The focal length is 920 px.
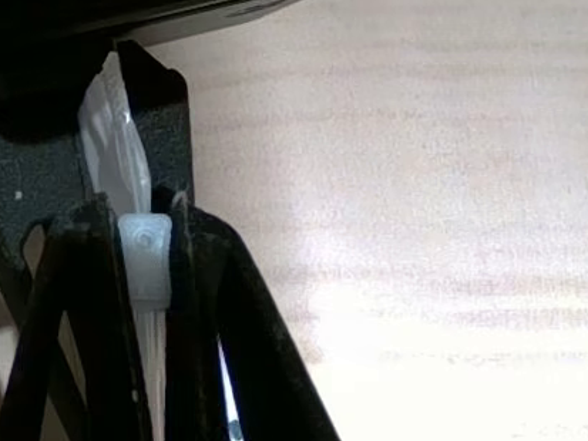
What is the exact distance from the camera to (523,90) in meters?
0.286

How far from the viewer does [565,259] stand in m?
0.275

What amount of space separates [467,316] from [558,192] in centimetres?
4.6

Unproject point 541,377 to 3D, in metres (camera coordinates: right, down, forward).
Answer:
(0.063, 0.042, 0.264)

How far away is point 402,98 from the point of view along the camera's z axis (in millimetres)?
275

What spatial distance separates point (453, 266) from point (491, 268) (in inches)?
0.42

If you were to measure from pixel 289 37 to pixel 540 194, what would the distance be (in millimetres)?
82

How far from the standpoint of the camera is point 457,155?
0.275 m

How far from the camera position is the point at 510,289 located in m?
0.269

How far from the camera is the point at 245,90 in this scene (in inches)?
10.49

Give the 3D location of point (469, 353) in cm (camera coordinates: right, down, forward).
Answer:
(4.4, 3.5, 26.0)

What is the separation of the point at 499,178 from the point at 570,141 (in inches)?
0.96

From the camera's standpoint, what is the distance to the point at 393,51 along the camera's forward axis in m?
0.279

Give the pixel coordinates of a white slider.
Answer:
[144,258]

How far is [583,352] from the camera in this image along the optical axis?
26.9 cm
